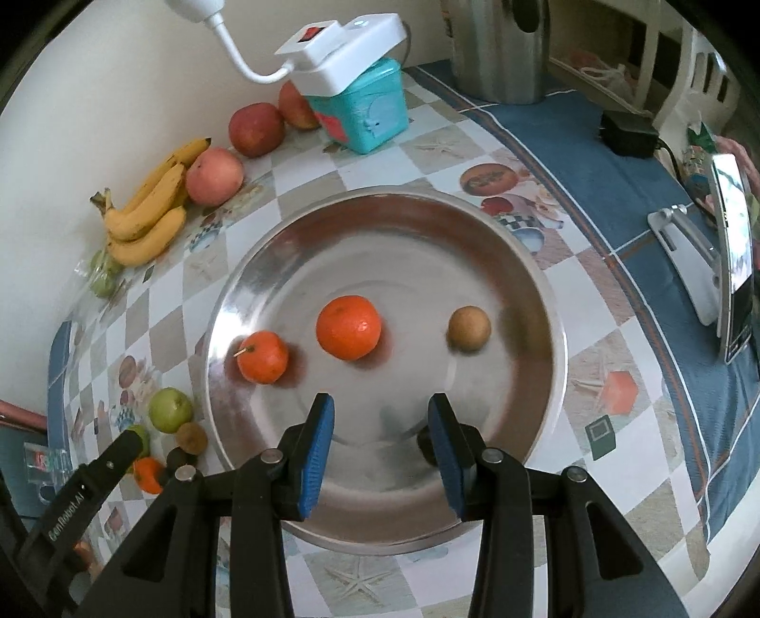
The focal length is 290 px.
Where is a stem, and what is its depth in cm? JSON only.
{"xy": [244, 350], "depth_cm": 17.6}
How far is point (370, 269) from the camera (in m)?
0.206
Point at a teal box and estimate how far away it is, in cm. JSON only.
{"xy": [366, 114], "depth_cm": 20.7}
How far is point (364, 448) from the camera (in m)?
0.169
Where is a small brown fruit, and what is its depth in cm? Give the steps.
Location: (469, 328)
Edges: (447, 325), (491, 334)
Size in pixels = √((491 - 447)² + (334 - 325)²) = 45 px
Actual size ≈ 2.6 cm
Depth = focal length · actual size / size in pixels = 290 · 2.6 / 45 = 16.8 cm
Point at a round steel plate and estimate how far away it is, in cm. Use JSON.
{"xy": [380, 224], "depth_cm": 20.2}
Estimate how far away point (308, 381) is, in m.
0.191
